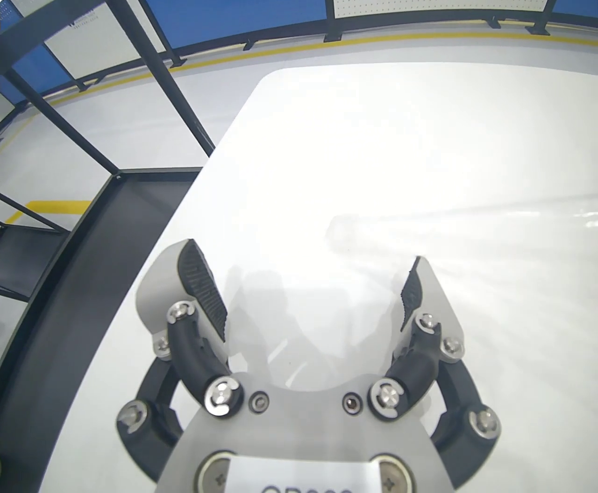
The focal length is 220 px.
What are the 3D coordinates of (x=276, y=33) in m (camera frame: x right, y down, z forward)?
(-0.227, -1.722, 1.698)

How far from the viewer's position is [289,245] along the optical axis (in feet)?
0.536

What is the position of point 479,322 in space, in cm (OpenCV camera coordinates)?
(9.7, 4.2, 11.9)

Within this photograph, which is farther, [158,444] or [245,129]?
[245,129]

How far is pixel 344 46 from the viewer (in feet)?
5.050

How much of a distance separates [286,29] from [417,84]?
2141 mm

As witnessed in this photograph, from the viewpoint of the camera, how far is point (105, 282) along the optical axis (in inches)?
17.99

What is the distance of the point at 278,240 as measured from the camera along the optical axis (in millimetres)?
167

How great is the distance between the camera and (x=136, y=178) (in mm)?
589

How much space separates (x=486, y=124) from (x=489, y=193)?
7.7 cm

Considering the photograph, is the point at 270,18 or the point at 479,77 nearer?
the point at 479,77

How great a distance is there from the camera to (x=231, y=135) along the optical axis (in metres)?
0.238

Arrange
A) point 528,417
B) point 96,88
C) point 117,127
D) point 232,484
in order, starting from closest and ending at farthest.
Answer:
point 232,484, point 528,417, point 117,127, point 96,88

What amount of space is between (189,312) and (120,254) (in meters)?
0.550

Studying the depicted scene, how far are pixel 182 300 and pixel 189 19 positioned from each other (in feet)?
8.448

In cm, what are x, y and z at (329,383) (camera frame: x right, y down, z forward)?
(1.4, 7.5, 12.0)

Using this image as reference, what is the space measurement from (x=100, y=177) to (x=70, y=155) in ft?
2.034

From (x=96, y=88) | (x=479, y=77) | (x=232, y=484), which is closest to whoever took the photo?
(x=232, y=484)

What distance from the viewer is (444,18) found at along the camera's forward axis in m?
1.387

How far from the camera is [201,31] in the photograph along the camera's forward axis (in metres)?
1.715

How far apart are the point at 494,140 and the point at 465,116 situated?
35mm

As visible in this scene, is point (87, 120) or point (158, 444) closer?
point (158, 444)

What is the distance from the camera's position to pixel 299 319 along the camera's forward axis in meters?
0.138
